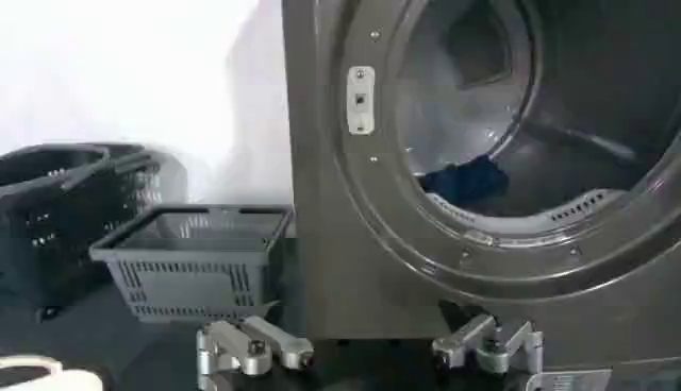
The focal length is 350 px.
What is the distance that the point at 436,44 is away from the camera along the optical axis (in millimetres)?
92

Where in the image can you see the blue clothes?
(468,181)

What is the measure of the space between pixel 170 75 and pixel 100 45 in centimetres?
1.9

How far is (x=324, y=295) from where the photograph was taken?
4.8 centimetres

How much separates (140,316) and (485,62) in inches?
4.13

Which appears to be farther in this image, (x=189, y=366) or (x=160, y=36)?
(x=160, y=36)

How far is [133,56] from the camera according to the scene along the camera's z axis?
9.5cm

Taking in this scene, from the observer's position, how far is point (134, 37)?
0.093 meters

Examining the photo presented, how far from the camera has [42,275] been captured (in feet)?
0.249

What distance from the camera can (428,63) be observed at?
94 mm

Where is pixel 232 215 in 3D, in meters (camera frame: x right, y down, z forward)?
(-0.028, 0.004, 0.091)

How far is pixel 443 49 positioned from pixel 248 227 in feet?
0.229

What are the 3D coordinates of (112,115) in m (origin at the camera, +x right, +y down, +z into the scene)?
(-0.066, -0.024, 0.101)

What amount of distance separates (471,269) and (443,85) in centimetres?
6.3

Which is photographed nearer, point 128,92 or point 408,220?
point 408,220

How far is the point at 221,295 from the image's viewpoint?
7.2 centimetres

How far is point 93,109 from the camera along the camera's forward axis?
10.0 centimetres
